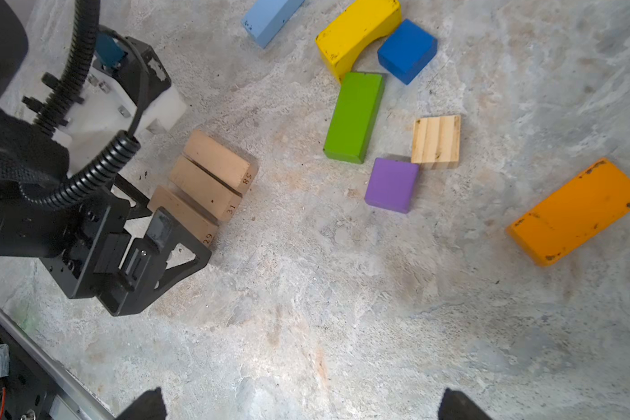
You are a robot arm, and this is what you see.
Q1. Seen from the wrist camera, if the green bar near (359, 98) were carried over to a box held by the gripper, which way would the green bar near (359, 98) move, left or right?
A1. left

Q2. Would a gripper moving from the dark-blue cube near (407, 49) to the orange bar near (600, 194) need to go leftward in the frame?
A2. no

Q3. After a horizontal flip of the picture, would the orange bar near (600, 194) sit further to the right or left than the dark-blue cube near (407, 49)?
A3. left

